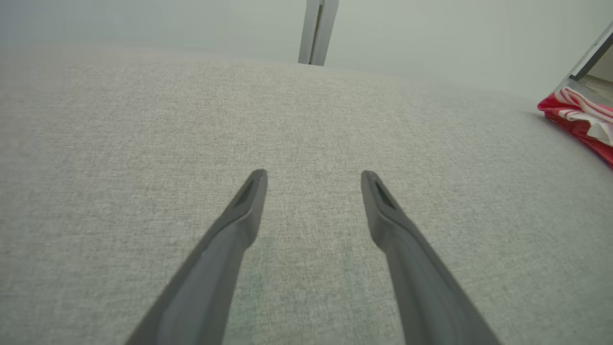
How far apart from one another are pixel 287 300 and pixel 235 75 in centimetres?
24.2

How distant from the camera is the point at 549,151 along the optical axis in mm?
284

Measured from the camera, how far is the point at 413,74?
0.735 metres

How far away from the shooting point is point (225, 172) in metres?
0.162

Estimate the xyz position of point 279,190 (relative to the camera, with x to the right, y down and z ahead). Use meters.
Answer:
(-0.019, 0.018, 0.159)

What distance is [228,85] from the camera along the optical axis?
0.812 feet

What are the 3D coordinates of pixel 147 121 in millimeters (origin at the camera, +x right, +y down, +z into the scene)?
(-128, -34, 184)

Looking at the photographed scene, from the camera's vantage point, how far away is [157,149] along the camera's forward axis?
0.165 m

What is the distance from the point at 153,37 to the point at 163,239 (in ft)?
2.024

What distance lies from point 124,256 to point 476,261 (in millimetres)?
208

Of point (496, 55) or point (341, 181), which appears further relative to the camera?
point (496, 55)

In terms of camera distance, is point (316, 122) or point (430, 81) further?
point (430, 81)

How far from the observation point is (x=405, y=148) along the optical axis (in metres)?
0.219

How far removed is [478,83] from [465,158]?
774mm

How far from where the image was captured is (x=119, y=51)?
271mm

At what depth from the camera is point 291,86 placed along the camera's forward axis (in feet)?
0.898

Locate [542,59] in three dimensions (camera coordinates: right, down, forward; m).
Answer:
(0.835, -0.370, 0.779)

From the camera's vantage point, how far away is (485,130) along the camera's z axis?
0.931ft

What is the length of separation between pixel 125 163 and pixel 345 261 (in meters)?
0.156

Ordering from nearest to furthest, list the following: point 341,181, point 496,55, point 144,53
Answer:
point 341,181
point 144,53
point 496,55

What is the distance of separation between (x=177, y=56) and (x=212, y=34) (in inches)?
13.43

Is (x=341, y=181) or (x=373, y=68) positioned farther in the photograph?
(x=373, y=68)

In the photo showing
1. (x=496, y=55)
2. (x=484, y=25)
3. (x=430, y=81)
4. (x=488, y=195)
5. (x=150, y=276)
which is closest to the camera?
(x=150, y=276)
